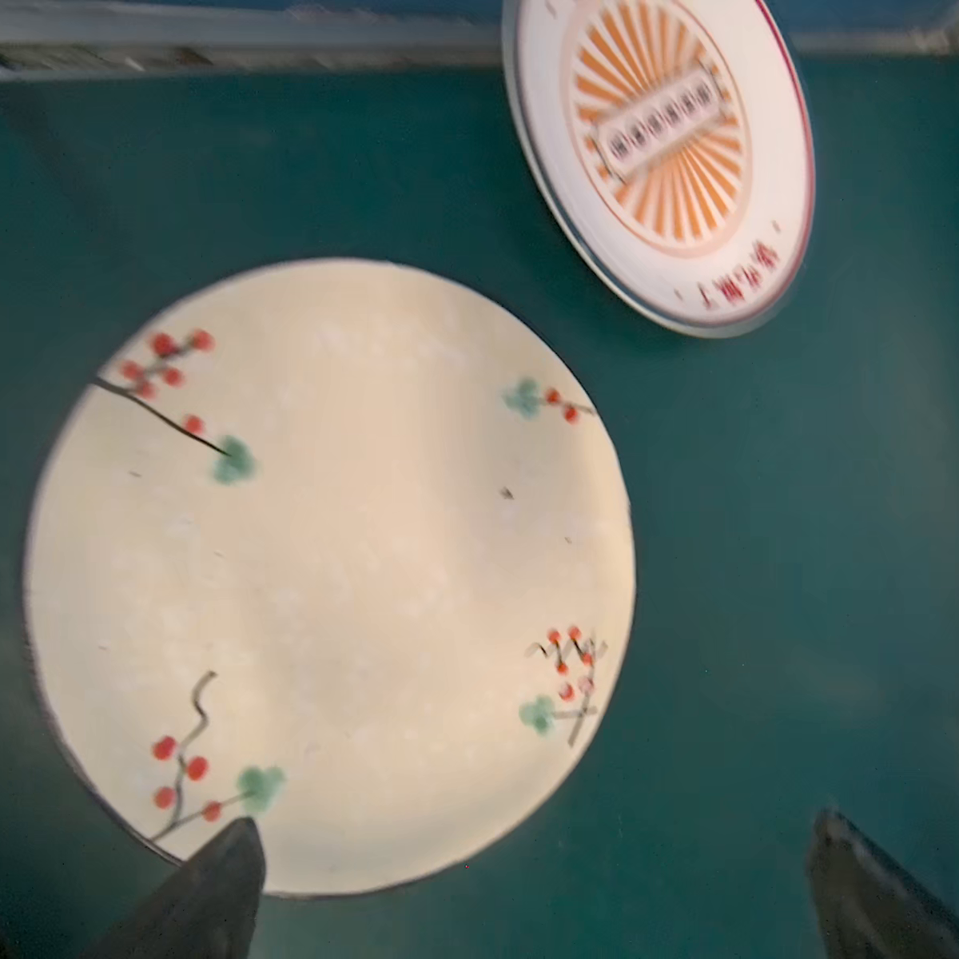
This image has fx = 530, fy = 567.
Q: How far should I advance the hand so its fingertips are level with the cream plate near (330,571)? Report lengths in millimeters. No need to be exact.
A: 101
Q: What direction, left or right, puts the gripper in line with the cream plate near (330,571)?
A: left
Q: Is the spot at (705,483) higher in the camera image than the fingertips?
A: yes
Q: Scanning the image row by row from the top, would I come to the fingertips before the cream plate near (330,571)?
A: no
